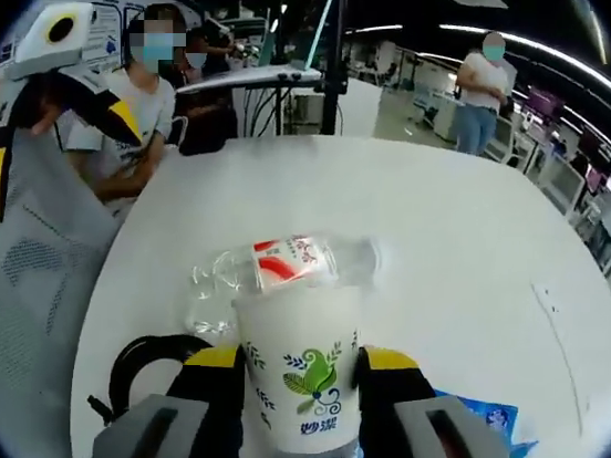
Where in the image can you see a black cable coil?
(145, 363)

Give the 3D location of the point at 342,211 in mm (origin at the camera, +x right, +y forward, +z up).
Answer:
(48, 298, 22)

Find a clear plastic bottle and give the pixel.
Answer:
[280,267]

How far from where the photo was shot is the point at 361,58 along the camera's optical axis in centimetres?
424.6

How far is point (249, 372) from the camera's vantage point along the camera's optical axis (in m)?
0.094

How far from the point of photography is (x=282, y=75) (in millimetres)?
346

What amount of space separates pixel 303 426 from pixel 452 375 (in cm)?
14.7

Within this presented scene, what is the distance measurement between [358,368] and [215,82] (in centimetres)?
45.4

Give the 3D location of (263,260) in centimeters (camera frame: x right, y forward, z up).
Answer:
(-2.9, 15.9, -2.2)

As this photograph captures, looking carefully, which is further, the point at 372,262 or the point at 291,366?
the point at 372,262

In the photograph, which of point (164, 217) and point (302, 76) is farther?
point (302, 76)

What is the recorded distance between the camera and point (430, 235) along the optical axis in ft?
0.914

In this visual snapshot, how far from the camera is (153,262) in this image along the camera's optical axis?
217 millimetres

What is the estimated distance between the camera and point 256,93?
4.665 feet

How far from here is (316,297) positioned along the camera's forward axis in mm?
94

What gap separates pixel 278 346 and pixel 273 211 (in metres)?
0.217

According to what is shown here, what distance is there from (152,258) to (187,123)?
1.392 m

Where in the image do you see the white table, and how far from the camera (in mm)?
[466, 241], 275 mm

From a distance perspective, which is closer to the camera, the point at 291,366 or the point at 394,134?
the point at 291,366

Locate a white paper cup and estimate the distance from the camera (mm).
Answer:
(299, 374), 84 mm

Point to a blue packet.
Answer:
(498, 417)

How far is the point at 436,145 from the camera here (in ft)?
9.223
